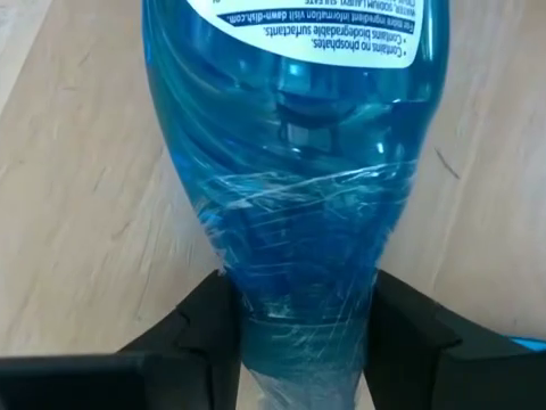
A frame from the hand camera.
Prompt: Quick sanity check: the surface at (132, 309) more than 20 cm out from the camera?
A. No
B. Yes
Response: A.

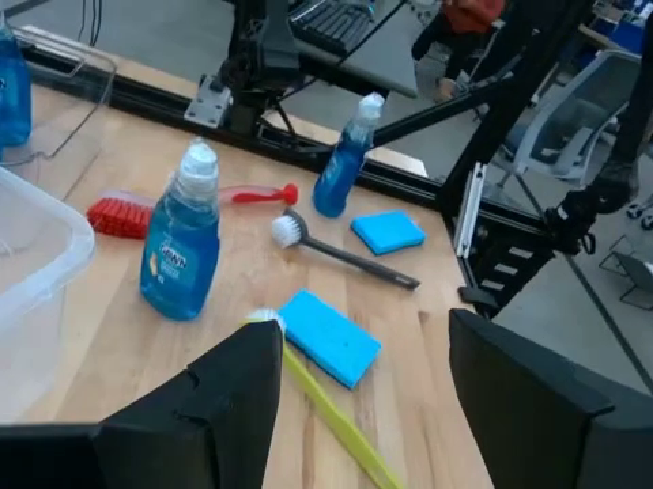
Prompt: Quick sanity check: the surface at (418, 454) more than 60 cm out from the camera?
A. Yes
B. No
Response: B.

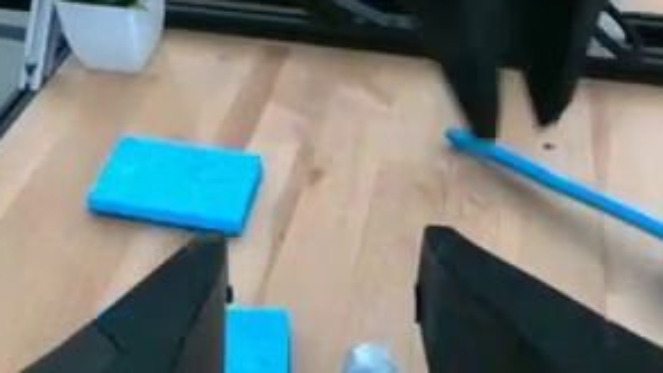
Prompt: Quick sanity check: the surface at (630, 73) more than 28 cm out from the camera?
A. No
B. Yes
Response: B.

